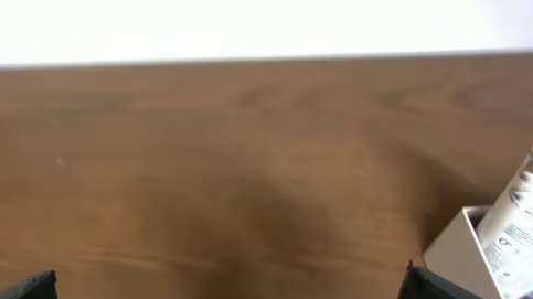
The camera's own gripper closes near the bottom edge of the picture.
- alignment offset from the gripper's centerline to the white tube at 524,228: 19.7 cm to the right and 6.9 cm down
